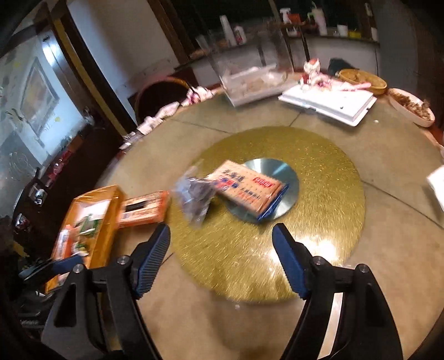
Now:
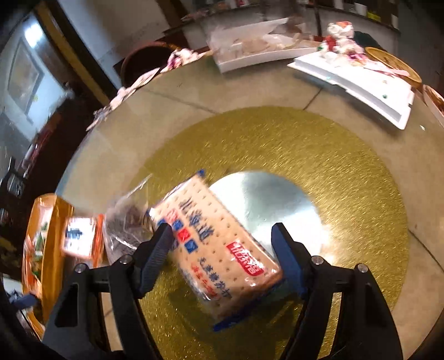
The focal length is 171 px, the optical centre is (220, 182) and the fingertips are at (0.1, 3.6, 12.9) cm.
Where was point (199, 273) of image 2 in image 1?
[242, 194]
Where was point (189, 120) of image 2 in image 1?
[214, 139]
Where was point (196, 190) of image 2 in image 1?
[230, 165]
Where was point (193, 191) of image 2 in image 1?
[230, 165]
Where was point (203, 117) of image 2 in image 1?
[224, 136]
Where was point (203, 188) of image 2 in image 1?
[234, 164]
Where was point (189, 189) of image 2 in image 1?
[225, 166]
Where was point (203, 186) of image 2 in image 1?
[234, 163]
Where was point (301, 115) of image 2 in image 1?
[288, 129]
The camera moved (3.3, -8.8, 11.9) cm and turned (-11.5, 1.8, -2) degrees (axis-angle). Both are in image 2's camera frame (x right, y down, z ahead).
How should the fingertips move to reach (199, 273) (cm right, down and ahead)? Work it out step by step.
Same point in image 1: (242, 194)
Lens distortion: too large to triangulate
Depth by eye ~ 10.3 cm
Right of the camera ~ -1.4 cm
Down from the camera ~ 6.1 cm
Offset = (right, down, depth) - fingertips = (-1.4, 6.1, 10.3) - (0.1, 3.6, 12.9) = (-1.5, 2.5, -2.6) cm
Is that point where the fingertips would close? maybe
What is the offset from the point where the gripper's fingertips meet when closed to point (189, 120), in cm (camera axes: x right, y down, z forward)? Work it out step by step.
Same point in image 1: (214, 139)
Lens distortion: too large to triangulate
Depth by eye ~ 26.4 cm
Right of the camera ~ -5.1 cm
Down from the camera ~ -10.3 cm
Offset = (right, down, depth) - fingertips = (-5.1, -10.3, 26.4) - (0.1, 3.6, 12.9) = (-5.2, -13.9, 13.5) cm
Is that point where the fingertips would close? no
